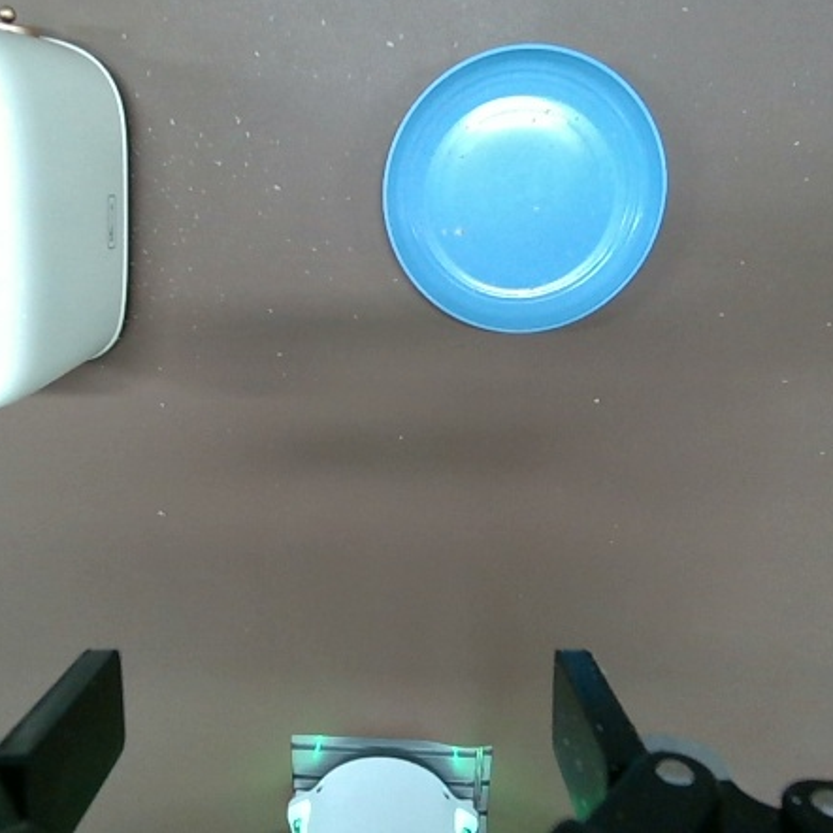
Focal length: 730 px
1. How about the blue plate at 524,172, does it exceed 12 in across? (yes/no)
No.
